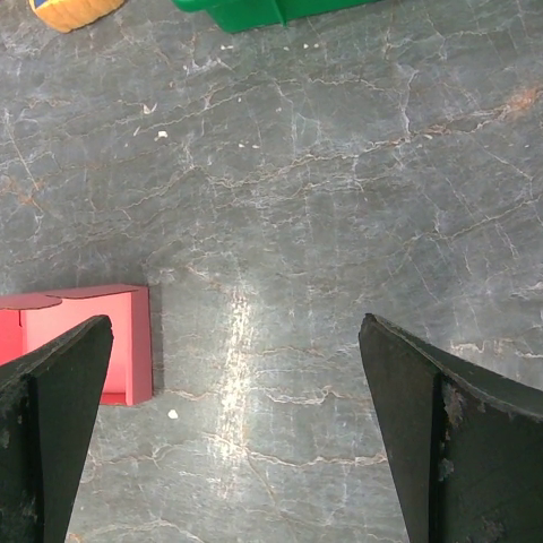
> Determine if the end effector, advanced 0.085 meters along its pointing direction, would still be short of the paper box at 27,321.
Yep.
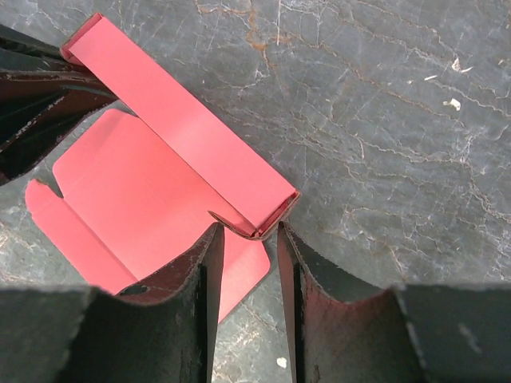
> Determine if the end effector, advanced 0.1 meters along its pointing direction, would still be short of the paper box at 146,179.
Nope.
